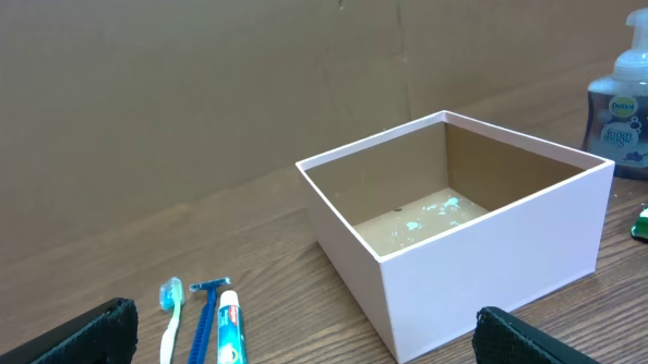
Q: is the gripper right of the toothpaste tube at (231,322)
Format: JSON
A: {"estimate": true}
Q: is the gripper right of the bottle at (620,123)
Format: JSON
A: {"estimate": false}
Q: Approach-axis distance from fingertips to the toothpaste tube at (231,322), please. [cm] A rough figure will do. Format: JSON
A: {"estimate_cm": 16}
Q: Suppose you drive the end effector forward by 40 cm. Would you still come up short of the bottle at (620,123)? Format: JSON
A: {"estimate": false}
